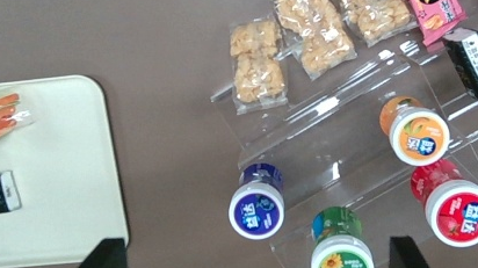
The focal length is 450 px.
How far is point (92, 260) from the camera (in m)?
0.121
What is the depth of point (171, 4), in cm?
58.3
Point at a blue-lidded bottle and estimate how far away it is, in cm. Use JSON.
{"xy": [256, 209], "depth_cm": 44.3}
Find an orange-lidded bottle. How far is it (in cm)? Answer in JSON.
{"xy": [415, 132], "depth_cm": 42.9}
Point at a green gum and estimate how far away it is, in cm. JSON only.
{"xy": [342, 263], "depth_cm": 38.7}
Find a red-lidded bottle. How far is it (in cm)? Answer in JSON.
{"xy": [457, 215], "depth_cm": 37.4}
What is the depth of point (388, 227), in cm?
62.2
